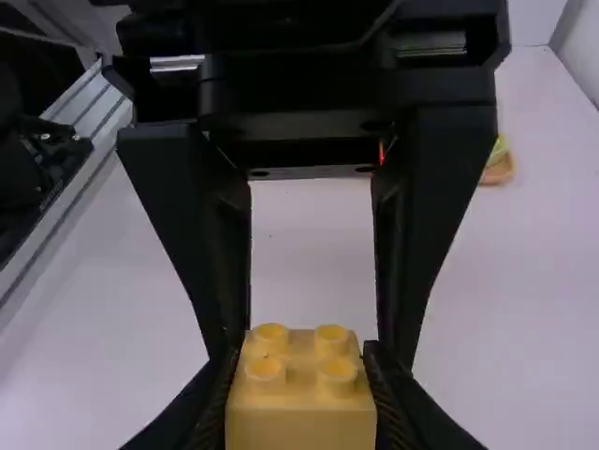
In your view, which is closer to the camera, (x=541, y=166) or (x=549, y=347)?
(x=549, y=347)

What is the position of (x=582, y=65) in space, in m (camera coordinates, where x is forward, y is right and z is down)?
(0.608, 0.471, -0.274)

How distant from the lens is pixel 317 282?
358mm

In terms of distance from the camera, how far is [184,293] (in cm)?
35.5

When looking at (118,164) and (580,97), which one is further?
(580,97)

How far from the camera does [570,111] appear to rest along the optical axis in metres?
0.534

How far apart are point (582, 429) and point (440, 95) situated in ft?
1.007

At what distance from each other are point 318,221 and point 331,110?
0.324 meters

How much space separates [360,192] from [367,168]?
303 millimetres

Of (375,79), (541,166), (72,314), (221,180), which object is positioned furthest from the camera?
(541,166)

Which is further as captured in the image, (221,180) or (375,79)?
(221,180)

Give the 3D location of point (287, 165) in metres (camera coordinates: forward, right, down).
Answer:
(0.132, -0.005, -0.023)

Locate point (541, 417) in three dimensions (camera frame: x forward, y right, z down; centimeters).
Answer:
(27.2, 18.0, 14.1)

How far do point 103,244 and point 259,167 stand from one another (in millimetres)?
338

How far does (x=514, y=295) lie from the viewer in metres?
0.339

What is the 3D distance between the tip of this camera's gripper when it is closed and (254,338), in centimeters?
1.5

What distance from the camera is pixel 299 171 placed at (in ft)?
0.450

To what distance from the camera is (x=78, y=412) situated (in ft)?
0.943

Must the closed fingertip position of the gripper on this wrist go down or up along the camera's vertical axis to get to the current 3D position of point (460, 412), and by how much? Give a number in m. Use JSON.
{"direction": "down", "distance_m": 0.104}

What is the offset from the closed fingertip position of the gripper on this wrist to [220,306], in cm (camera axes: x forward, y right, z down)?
(0.2, -2.2, -1.5)

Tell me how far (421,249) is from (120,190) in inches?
17.59

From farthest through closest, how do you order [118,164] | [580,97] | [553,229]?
[580,97] > [118,164] > [553,229]

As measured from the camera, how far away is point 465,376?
0.294m

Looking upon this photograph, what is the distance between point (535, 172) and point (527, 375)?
266mm

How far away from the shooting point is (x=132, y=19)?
8.8 cm

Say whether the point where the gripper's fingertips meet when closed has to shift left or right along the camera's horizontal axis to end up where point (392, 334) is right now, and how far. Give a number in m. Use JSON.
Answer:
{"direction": "right", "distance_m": 0.025}

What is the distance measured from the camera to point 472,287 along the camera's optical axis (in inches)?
13.66
